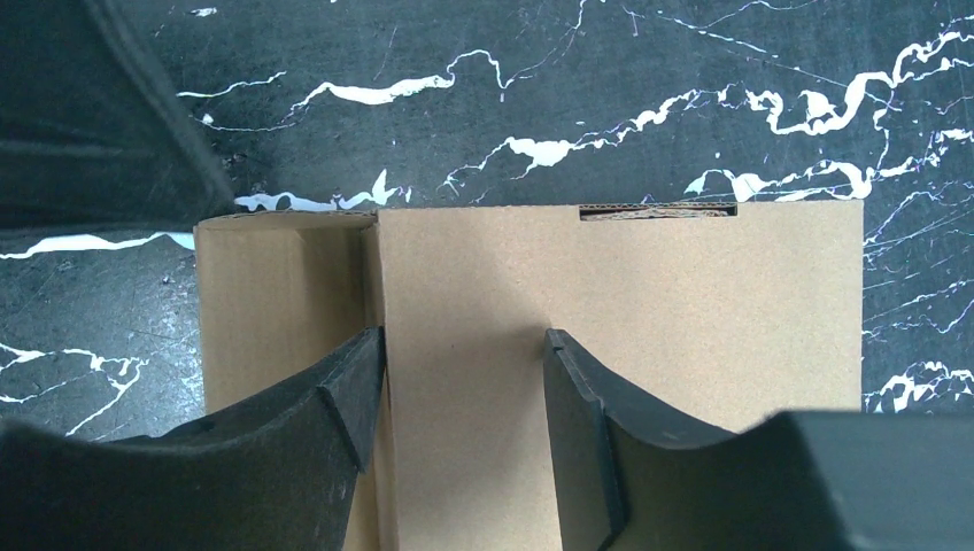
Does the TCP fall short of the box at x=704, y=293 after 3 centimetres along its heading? No
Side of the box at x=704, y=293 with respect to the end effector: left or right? Right
